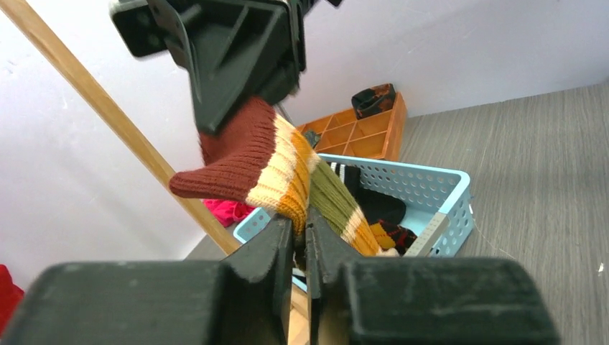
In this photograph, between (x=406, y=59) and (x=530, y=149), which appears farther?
(x=406, y=59)

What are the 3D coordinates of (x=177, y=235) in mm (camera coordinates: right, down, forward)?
(-289, 139, 706)

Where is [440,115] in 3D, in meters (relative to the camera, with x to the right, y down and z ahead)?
(0.279, -0.121, 0.633)

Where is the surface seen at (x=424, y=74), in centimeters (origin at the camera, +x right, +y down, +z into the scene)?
(25.1, -20.9, 64.5)

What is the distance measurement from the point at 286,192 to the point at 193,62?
9.9 cm

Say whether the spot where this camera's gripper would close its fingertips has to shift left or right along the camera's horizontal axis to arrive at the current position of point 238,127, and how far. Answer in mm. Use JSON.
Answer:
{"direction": "left", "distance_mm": 29}

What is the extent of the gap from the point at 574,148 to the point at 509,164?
7.6 cm

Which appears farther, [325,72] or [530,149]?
[325,72]

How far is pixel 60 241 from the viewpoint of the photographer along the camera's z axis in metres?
0.554

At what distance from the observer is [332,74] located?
762mm

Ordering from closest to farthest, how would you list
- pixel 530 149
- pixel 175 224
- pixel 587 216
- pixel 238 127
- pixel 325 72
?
pixel 238 127
pixel 587 216
pixel 530 149
pixel 175 224
pixel 325 72

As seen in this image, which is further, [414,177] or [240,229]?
[240,229]

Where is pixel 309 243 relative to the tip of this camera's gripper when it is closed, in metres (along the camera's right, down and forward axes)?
(0.004, 0.004, -0.051)

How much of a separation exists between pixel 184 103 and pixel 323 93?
1.134 ft

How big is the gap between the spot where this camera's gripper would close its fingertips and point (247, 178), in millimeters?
33

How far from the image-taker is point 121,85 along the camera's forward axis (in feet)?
2.099

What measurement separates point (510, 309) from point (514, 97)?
688 millimetres

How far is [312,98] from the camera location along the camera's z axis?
845 mm

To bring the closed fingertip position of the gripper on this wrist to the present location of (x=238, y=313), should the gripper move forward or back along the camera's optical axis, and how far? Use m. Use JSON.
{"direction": "back", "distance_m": 0.104}

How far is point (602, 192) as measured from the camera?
13.28 inches

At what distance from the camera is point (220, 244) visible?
354mm

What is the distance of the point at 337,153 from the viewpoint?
64.6cm

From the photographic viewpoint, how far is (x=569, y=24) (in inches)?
18.86

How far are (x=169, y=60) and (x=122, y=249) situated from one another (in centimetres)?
43.0

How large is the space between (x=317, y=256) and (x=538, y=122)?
21.15 inches

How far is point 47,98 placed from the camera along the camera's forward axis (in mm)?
553

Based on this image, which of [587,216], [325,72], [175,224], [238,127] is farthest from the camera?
[325,72]
